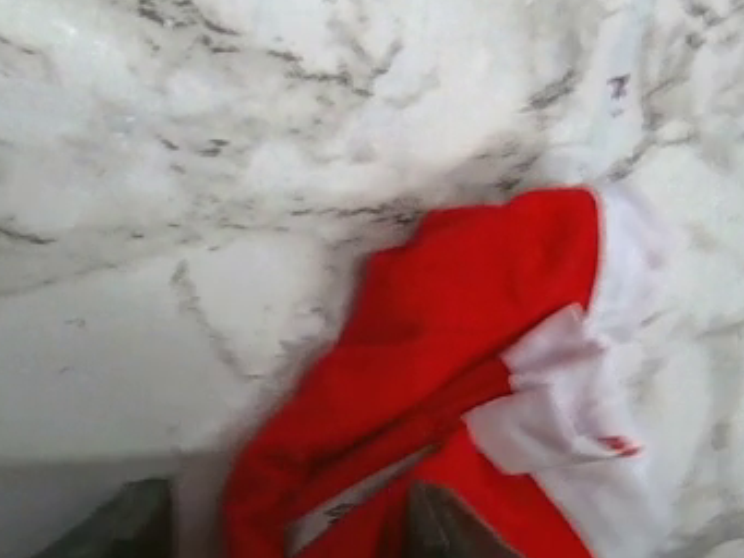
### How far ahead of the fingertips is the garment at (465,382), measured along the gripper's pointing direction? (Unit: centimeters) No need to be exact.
3 cm

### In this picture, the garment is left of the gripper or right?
right

